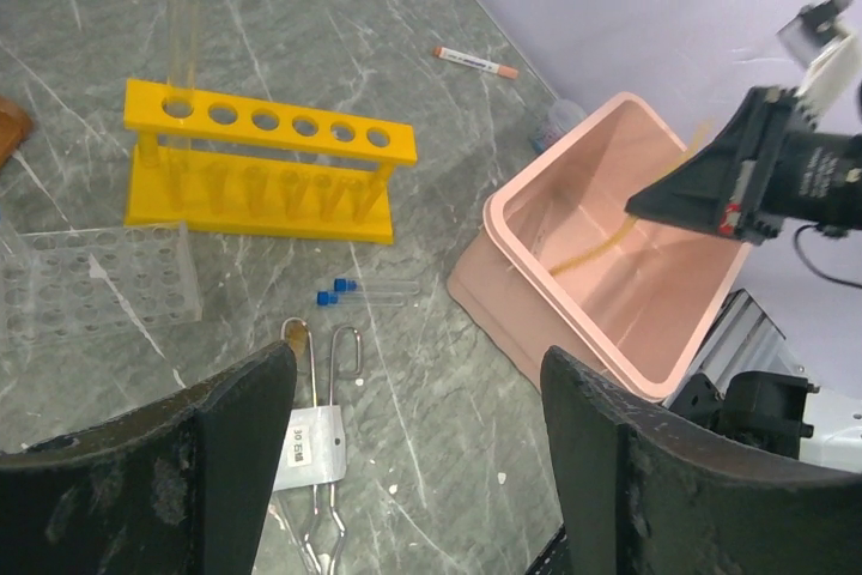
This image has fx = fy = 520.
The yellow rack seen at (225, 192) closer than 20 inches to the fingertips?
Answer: Yes.
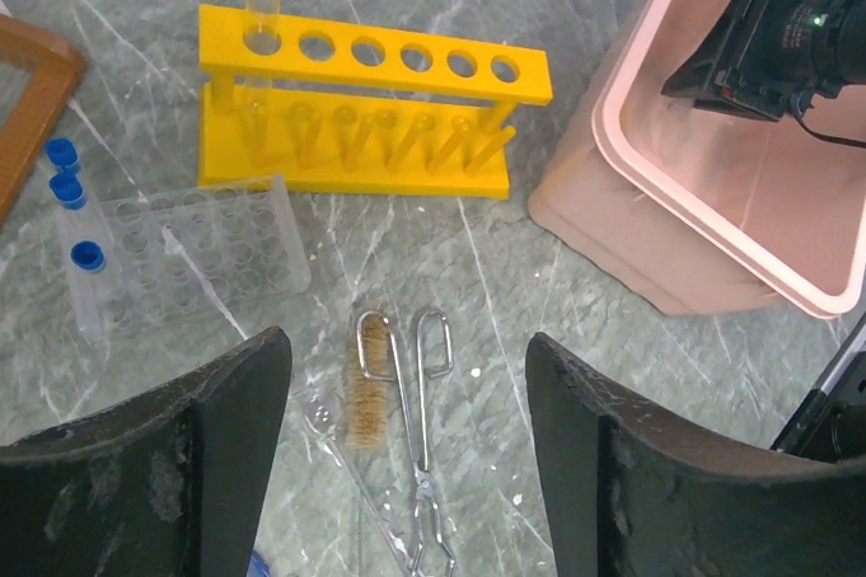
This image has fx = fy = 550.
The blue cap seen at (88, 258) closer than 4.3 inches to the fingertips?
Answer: No.
